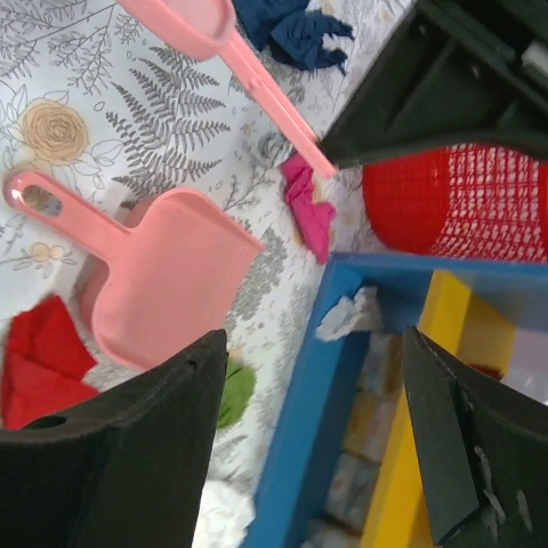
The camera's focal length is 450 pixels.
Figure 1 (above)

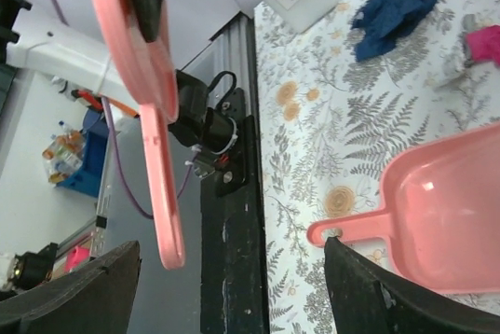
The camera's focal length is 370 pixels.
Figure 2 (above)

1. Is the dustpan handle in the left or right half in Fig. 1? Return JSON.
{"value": "left"}
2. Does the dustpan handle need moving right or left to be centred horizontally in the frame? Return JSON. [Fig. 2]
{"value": "left"}
